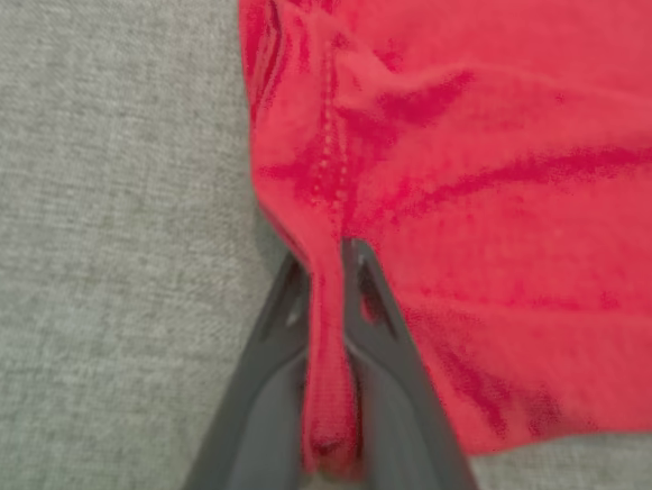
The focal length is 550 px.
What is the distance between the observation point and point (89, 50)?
10.4 cm

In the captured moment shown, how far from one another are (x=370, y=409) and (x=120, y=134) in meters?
0.065

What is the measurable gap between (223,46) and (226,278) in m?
0.050

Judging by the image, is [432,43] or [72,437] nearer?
[72,437]

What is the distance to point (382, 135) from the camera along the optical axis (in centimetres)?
10.2

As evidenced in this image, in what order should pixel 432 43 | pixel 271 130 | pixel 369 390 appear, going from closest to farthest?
pixel 369 390
pixel 271 130
pixel 432 43

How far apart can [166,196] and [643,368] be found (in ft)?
0.284

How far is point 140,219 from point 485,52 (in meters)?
0.080

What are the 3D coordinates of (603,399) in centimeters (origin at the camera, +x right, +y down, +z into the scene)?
(4.5, 2.5, 9.1)

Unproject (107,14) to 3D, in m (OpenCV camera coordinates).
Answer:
(-0.044, -0.047, 0.109)

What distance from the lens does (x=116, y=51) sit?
0.105 metres

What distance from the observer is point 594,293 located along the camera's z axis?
9.7cm

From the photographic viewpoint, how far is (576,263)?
9.9 cm

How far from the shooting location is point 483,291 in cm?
9.4

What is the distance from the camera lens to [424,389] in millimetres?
73

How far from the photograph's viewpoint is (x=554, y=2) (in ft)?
0.423

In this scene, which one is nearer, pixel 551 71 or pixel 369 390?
pixel 369 390

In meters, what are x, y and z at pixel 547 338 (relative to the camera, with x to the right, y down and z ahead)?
(0.037, 0.015, 0.092)

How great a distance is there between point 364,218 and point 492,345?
0.030 metres

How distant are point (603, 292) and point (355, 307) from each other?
0.047 m

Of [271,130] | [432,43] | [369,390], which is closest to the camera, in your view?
[369,390]

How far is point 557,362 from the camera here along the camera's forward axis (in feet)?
0.298

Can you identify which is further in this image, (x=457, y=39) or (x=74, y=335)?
(x=457, y=39)
